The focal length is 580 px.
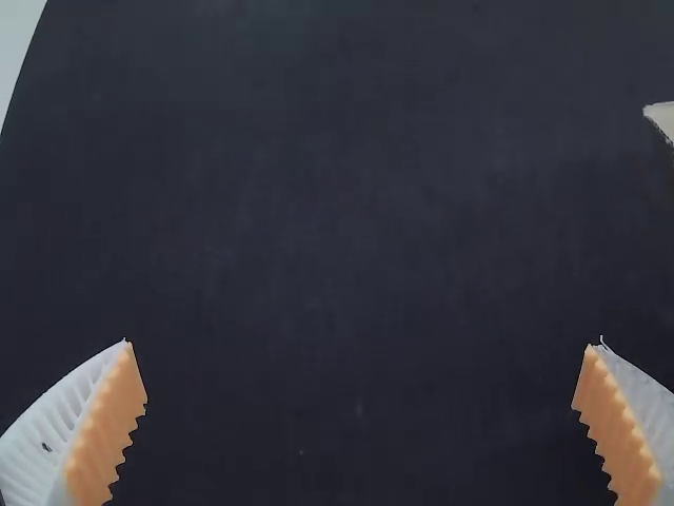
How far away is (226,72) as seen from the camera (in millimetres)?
416

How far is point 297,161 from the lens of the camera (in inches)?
14.41

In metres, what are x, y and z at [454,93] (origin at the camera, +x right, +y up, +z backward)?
(0.062, 0.116, -0.379)

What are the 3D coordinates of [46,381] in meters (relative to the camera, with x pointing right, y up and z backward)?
(-0.204, -0.076, -0.315)

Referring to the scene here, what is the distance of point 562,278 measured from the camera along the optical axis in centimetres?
30.9

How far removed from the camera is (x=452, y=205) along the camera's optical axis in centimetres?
33.9

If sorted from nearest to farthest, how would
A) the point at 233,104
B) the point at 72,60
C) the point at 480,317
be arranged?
the point at 480,317 → the point at 233,104 → the point at 72,60

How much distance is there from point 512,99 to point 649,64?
13.0 cm

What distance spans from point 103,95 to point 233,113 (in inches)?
5.42

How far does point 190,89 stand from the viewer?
0.413 meters

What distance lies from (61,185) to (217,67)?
15.4 centimetres

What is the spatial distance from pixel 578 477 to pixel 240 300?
21.0 centimetres

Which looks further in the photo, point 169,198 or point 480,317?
point 169,198

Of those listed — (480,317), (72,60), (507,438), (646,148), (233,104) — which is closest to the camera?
(507,438)

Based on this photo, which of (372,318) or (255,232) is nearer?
(372,318)

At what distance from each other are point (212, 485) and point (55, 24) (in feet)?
1.723

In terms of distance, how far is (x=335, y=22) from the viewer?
0.428 meters

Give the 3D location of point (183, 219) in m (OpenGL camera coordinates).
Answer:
(-0.115, 0.028, -0.357)

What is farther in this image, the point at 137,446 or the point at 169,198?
the point at 169,198

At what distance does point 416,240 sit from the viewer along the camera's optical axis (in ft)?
1.084

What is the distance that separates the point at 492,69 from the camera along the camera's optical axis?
1.266 ft

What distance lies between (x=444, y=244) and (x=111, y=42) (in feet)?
1.231

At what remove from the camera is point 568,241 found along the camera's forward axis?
0.319m
